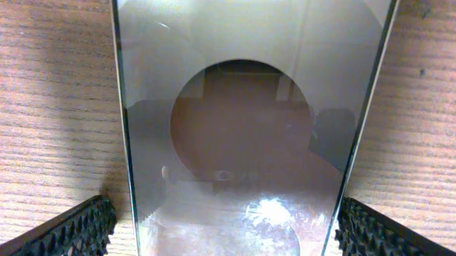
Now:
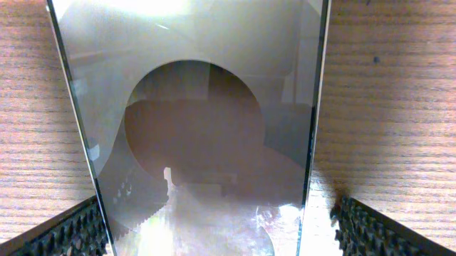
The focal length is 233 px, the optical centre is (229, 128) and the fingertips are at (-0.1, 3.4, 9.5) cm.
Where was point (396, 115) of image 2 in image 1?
[432, 127]
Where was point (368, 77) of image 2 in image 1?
[411, 88]
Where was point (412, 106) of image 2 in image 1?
[447, 119]
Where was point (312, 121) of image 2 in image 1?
[358, 129]
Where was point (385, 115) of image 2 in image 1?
[421, 126]
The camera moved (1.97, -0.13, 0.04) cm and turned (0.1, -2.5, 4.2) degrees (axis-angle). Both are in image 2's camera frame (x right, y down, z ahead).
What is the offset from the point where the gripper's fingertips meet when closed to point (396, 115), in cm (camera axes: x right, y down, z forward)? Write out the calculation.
Match in image 1: (432, 127)
Lens distortion: small
With the camera's turn undone = (432, 127) rotated by (-0.1, 2.5, -4.2) degrees = (450, 112)
Shift in x = 450 - 396 = 54 px
Pixels from centre = 450 - 229 = 221 px
Depth = (focal length · move right - pixels from centre · move ahead) / shift = (233 · 1.97 - 221 · 0.04) / 54 = (459.01 - 8.84) / 54 = 450.17 / 54 = 8.3 cm
Right of the camera = (x - centre x) · depth / focal length = (396 - 229) · 8.3 / 233 = 5.9 cm
Down from the camera = (y - centre y) · depth / focal length = (115 - 128) · 8.3 / 233 = -0.5 cm
From the fingertips = (right, down, depth) - fingertips = (5.9, -0.5, 8.3) - (-0.1, 3.4, 9.5) = (6.0, -3.9, -1.2) cm
Between the fingers? no
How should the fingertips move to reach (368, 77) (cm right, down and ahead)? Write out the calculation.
Match in image 1: (411, 88)
Lens distortion: small
With the camera's turn undone = (411, 88) rotated by (-0.1, 2.5, -4.2) degrees = (424, 73)
Shift in x = 424 - 368 = 56 px
Pixels from centre = 424 - 229 = 195 px
Depth = (focal length · move right - pixels from centre · move ahead) / shift = (233 · 1.97 - 195 · 0.04) / 56 = (459.01 - 7.8) / 56 = 451.21 / 56 = 8.1 cm
Right of the camera = (x - centre x) · depth / focal length = (368 - 229) · 8.1 / 233 = 4.8 cm
Down from the camera = (y - centre y) · depth / focal length = (77 - 128) · 8.1 / 233 = -1.8 cm
From the fingertips = (right, down, depth) - fingertips = (4.8, -1.8, 8.1) - (-0.1, 3.4, 9.5) = (4.9, -5.2, -1.4) cm
Between the fingers? no
